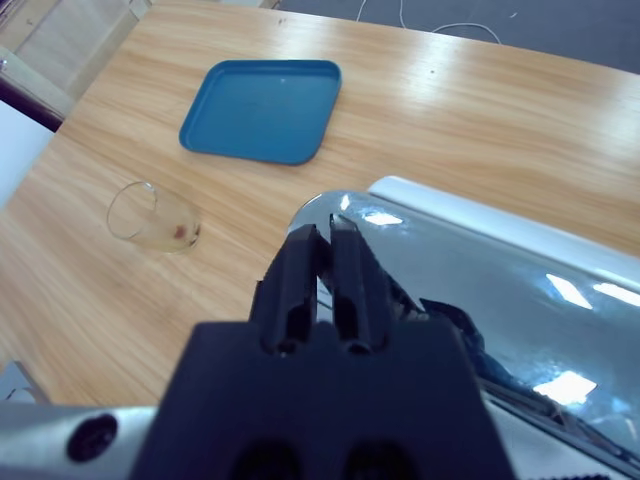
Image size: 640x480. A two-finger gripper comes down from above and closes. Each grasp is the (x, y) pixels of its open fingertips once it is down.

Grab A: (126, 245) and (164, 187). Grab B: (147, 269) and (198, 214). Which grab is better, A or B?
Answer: A

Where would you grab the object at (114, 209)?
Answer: [[130, 249], [165, 185]]

